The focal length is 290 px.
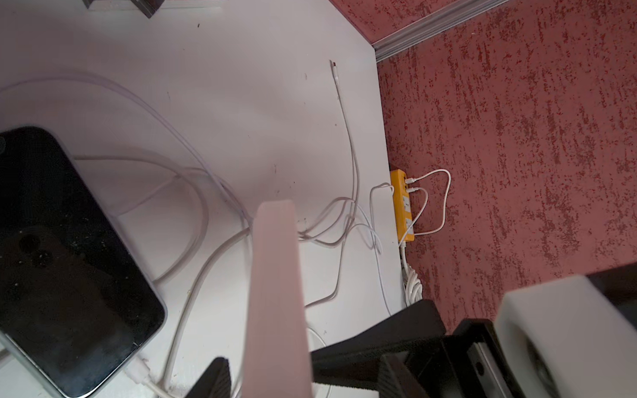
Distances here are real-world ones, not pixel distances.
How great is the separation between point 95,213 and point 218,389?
0.162m

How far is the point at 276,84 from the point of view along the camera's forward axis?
0.383 meters

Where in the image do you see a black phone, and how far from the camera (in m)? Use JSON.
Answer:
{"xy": [28, 253], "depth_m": 0.155}

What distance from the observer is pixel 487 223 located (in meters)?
0.631

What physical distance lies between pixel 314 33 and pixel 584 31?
49.8 centimetres

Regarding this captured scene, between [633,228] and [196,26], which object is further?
[633,228]

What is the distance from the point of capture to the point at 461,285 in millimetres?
656

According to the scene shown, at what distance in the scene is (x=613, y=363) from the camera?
0.069 meters

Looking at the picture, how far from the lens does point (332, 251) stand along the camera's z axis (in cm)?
43.7

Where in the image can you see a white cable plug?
(139, 368)

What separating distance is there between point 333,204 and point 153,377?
30.8 centimetres

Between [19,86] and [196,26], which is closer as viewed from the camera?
[19,86]

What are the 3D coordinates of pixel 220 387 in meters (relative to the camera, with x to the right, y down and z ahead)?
(-0.029, 0.052, 0.083)

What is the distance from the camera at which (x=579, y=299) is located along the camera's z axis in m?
0.080

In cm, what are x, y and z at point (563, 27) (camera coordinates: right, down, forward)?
(45.9, -30.2, 57.6)

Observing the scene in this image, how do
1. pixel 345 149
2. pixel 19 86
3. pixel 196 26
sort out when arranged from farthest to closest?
pixel 345 149, pixel 196 26, pixel 19 86

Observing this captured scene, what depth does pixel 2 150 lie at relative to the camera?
5.89 inches

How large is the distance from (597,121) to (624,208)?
0.149 meters

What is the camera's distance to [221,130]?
297 mm
